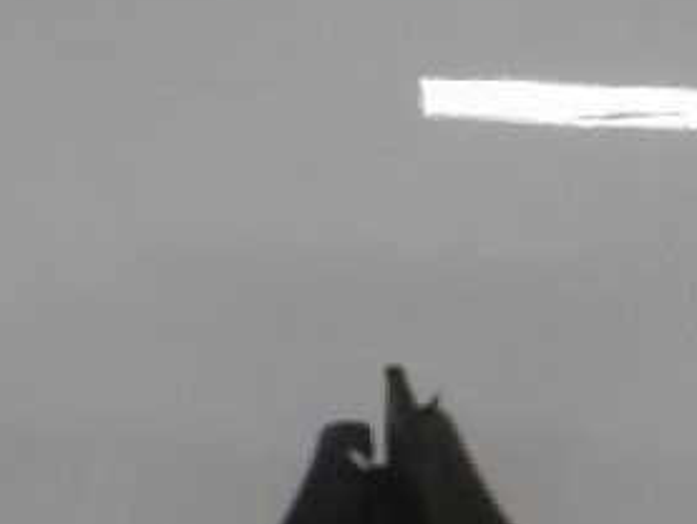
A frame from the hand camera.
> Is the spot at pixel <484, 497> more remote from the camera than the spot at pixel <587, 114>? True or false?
false
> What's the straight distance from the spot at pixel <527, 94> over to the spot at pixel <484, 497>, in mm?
As the crow flies, the spot at pixel <527, 94> to the spot at pixel <484, 497> is 316 mm.
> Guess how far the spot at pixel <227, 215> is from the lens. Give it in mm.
The estimated depth of the spot at pixel <227, 215> from the camera is 416 mm.
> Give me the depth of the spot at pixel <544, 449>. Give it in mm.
The depth at the spot at pixel <544, 449> is 405 mm.
